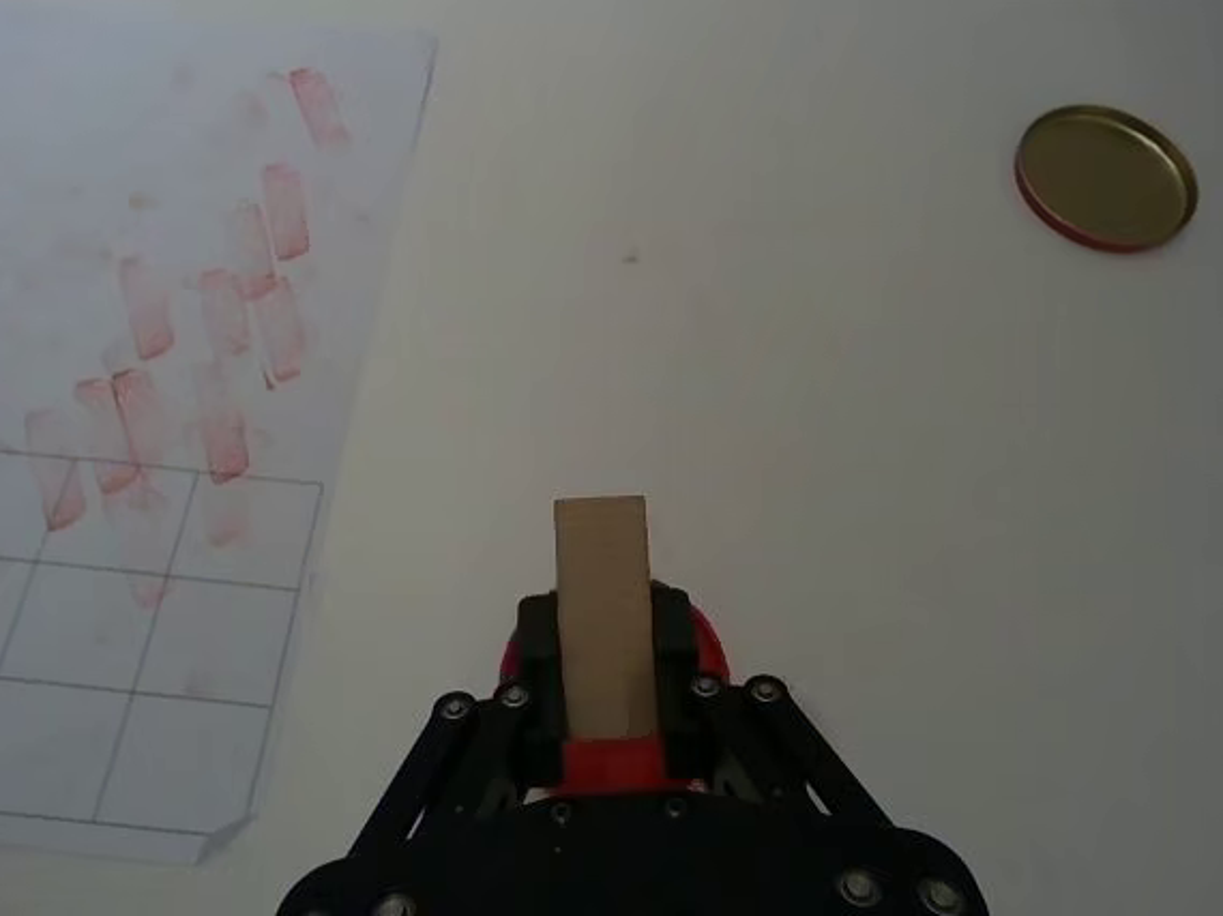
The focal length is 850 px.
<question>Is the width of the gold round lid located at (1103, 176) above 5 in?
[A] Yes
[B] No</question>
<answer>B</answer>
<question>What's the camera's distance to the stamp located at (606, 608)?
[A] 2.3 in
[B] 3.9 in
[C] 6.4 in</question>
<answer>C</answer>
